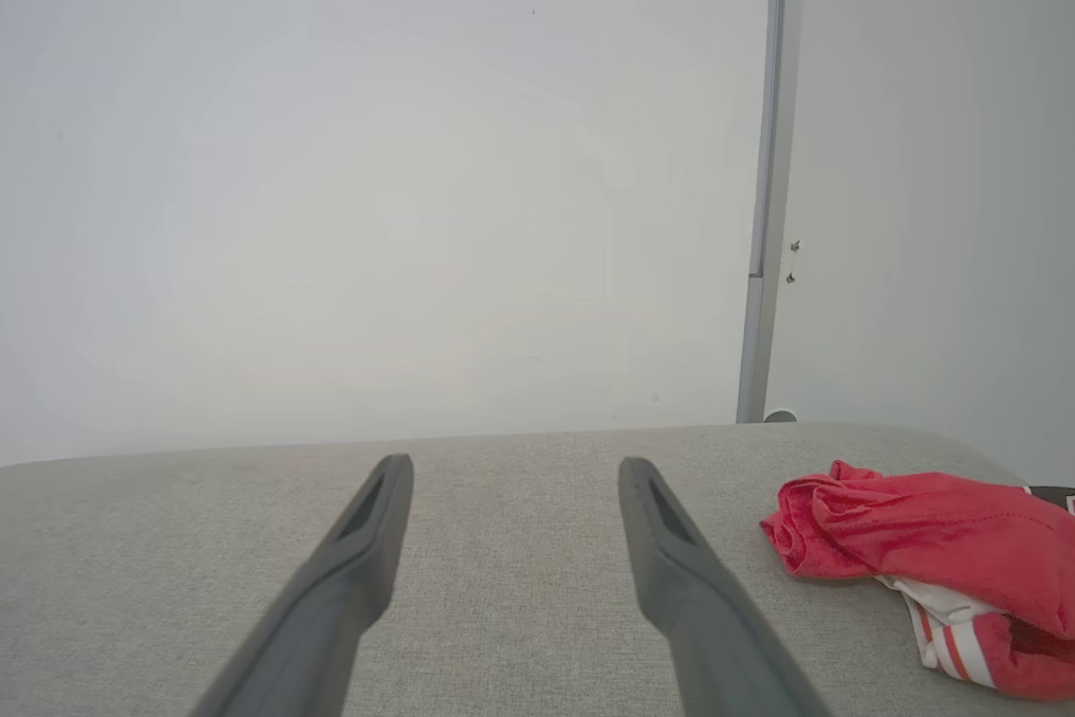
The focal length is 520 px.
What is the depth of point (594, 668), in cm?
25.0
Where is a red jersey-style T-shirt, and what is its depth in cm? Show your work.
Pixel: (975, 550)
Edge pixels: (966, 680), (986, 483)
Span in the image = sqrt((986 - 966)**2 + (680 - 483)**2) = 198 px
Physical span ~ 9.5 cm
Distance = focal length * physical span / span in the image = 520 * 9.5 / 198 = 24.9 cm
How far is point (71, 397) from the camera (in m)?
0.72
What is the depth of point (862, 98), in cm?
54.2
